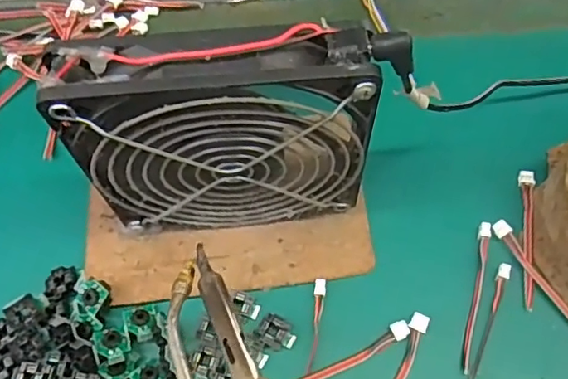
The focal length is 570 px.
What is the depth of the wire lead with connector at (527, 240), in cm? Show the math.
Edge pixels: (527, 170), (527, 309)
Physical span ≈ 7.3 cm
Apparent span = 309 - 170 = 139 px
Distance = focal length · physical span / apparent span = 570 · 7.3 / 139 = 29.9 cm
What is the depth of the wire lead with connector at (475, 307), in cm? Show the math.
Edge pixels: (487, 221), (465, 374)
Physical span ≈ 7.6 cm
Apparent span = √((487 - 465)² + (374 - 221)²) = 155 px
Distance = focal length · physical span / apparent span = 570 · 7.6 / 155 = 27.9 cm
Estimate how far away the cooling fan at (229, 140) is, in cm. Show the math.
Edge pixels: (37, 109), (381, 86)
Physical span ≈ 15.2 cm
Apparent span = √((381 - 37)² + (109 - 86)²) = 345 px
Distance = focal length · physical span / apparent span = 570 · 15.2 / 345 = 25.1 cm
